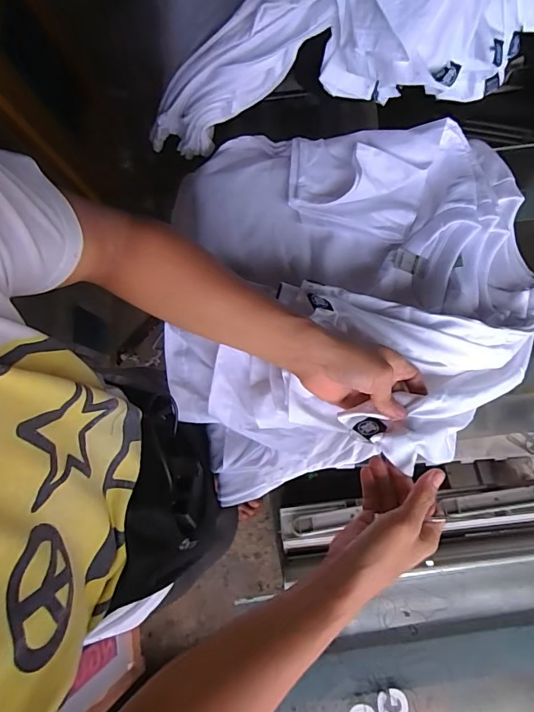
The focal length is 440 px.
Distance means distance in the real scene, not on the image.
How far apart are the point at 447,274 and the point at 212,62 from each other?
0.447 metres

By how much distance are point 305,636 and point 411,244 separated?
17.96 inches

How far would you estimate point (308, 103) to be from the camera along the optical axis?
4.216 feet

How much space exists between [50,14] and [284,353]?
151.7 centimetres

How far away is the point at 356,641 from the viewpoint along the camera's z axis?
20.67 inches

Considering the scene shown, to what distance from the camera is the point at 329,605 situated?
38.0 cm

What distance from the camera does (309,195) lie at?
604 millimetres

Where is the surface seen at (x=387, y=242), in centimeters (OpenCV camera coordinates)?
(16.3, -15.4, 57.5)

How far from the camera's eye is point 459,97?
0.621m

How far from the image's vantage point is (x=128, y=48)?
5.052 feet

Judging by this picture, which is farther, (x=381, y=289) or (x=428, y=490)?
(x=381, y=289)

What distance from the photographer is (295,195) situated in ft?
1.994

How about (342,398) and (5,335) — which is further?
(342,398)

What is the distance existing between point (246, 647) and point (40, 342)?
30.0cm

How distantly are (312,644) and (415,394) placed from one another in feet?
0.793

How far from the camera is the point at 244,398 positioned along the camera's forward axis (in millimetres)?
500

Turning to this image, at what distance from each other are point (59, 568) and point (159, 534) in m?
0.127

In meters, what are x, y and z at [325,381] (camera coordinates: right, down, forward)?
(0.057, 0.024, 0.422)

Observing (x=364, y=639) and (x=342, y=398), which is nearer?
(x=342, y=398)

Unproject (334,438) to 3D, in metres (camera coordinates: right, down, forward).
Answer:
(0.084, 0.100, 0.538)

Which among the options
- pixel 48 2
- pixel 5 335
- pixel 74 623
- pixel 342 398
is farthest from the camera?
pixel 48 2

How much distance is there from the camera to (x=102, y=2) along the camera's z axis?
4.631 feet

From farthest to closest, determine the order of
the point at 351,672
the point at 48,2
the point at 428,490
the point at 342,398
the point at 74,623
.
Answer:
the point at 48,2, the point at 351,672, the point at 342,398, the point at 428,490, the point at 74,623
